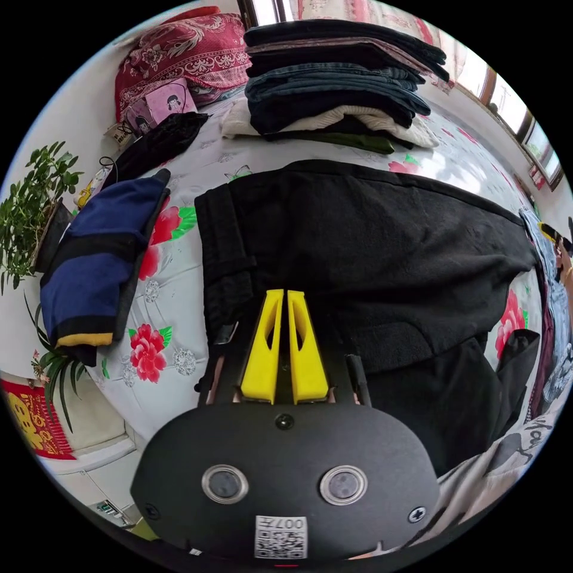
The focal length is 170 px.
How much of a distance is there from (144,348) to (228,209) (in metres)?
0.236

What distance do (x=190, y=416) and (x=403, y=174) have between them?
40.2 centimetres

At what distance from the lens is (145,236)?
0.692 feet

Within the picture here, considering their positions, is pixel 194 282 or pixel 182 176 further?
pixel 182 176

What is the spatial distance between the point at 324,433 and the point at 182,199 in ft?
1.172

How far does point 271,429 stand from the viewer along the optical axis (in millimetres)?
43

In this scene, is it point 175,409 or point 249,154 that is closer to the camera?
point 175,409

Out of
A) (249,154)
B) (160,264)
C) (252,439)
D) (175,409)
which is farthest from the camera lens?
(249,154)

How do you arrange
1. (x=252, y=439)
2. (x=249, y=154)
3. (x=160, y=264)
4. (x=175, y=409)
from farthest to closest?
1. (x=249, y=154)
2. (x=160, y=264)
3. (x=175, y=409)
4. (x=252, y=439)

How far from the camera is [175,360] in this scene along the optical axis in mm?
177

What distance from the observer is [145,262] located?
216 mm

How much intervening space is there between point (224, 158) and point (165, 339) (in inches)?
13.73

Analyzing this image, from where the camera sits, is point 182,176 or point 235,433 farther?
point 182,176

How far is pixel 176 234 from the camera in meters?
0.223

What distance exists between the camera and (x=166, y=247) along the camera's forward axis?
21.9 cm

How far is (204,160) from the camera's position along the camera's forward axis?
272mm

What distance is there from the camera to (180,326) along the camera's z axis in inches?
7.42

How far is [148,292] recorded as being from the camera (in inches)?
8.01

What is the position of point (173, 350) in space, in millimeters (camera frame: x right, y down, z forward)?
(-150, 79, 181)

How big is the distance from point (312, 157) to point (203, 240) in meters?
0.242

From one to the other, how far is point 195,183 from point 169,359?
0.304m

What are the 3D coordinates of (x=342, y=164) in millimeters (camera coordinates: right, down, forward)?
(88, -202, 217)

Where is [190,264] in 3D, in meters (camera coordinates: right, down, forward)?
(-0.136, -0.036, 0.208)
